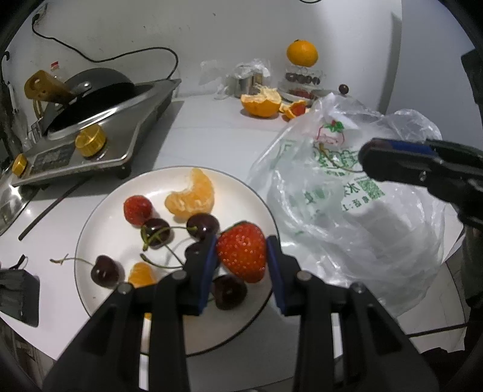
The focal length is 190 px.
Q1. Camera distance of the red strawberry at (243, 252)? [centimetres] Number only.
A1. 10.4

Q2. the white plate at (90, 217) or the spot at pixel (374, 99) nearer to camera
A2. white plate at (90, 217)

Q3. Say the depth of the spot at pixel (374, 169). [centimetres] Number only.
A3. 8.5

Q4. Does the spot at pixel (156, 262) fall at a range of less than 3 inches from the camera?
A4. No.

